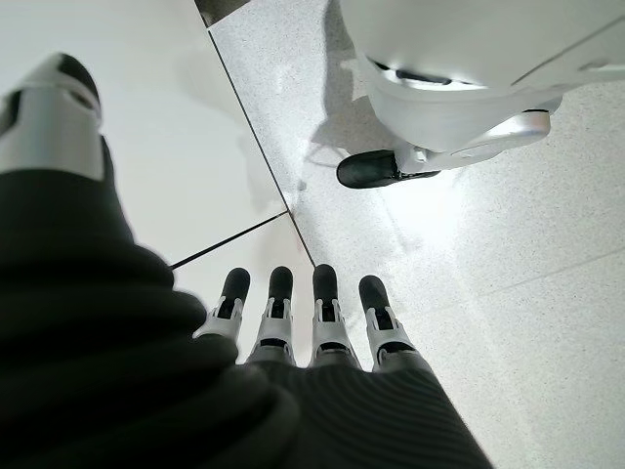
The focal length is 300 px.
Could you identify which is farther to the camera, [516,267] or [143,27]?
[516,267]

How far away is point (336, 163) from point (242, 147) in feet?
0.656

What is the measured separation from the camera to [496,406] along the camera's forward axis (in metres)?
0.587

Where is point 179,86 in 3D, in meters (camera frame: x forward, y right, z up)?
(0.335, -0.121, 0.140)

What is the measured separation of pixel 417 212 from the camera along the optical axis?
22.83 inches

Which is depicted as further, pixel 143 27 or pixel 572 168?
pixel 572 168

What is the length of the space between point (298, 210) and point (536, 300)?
46.4 cm

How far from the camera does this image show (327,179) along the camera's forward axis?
1.904 ft

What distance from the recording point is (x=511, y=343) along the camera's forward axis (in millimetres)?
585

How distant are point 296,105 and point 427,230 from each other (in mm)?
338

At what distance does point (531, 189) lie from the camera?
1.827 ft

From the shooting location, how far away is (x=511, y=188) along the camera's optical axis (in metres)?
0.561

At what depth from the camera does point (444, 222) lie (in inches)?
22.72

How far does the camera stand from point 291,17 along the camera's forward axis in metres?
0.564

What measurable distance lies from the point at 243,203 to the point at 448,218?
40.1 cm

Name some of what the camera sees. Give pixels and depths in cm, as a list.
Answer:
- pale floor (509, 254): 57.1 cm

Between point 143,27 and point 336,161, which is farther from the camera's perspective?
point 336,161

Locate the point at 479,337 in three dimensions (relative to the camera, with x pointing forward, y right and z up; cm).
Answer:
(58.6, 35.0, -22.6)
